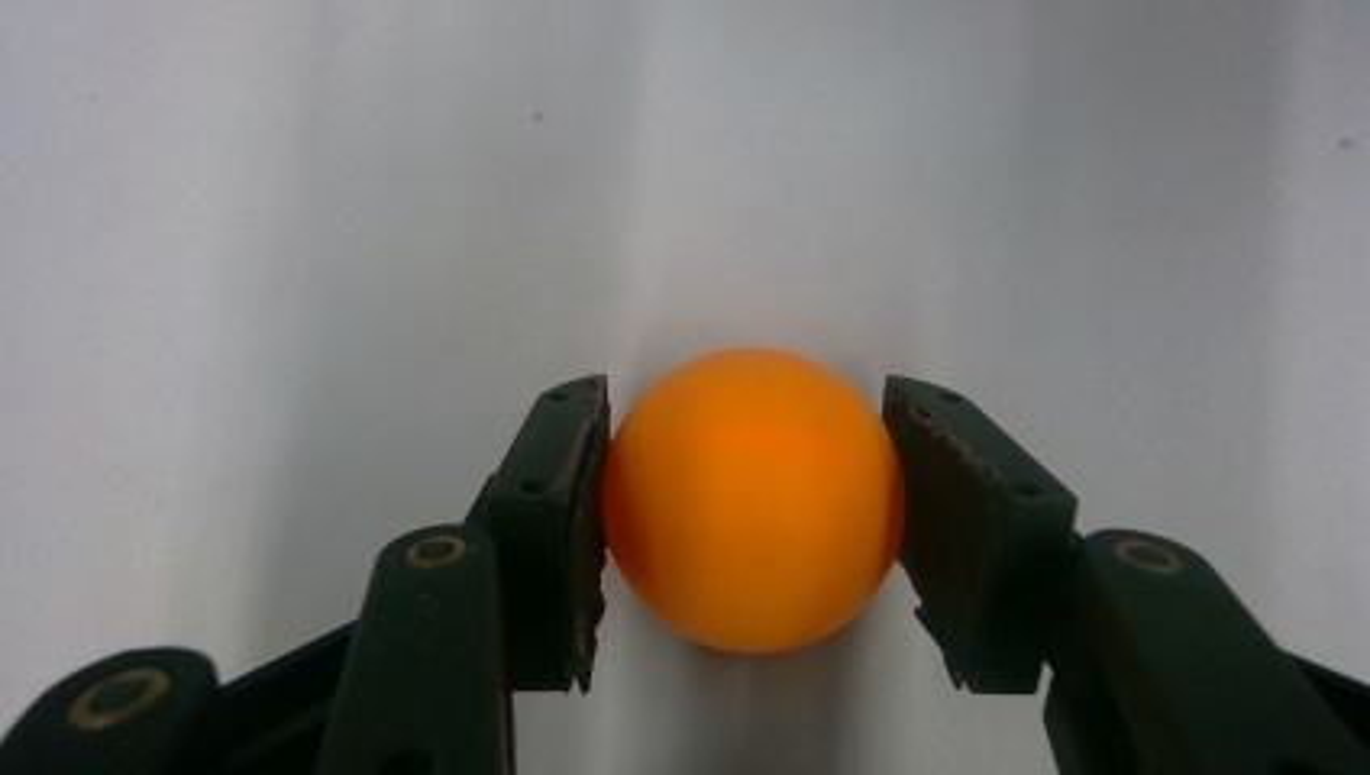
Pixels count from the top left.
How wide is the small smooth orange ball @ x=754, y=479, for grasping purposes in m?
~0.034 metres.
